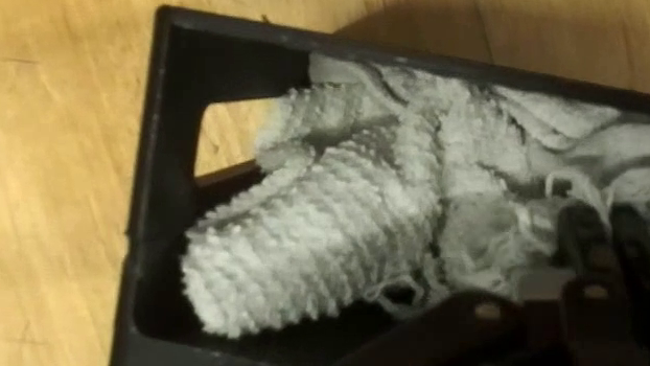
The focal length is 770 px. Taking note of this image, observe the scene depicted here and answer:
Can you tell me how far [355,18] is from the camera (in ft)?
0.935

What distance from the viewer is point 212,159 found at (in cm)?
30.7

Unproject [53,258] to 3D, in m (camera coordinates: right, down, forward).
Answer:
(-0.106, 0.030, 0.332)

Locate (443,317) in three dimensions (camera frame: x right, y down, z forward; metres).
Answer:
(0.018, 0.021, 0.117)

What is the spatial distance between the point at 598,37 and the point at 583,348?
0.189m

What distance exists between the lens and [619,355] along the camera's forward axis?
9.8 centimetres

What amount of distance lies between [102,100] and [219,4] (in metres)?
0.060

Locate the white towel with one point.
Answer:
(404, 190)

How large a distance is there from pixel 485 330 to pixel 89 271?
24.4cm

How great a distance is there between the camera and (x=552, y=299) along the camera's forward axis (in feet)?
0.403

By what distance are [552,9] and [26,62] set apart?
204mm

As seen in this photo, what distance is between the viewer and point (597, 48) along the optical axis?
10.34 inches

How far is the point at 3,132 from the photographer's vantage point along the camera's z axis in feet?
1.080

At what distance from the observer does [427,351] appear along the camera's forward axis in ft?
0.358

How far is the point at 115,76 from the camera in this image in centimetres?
31.3
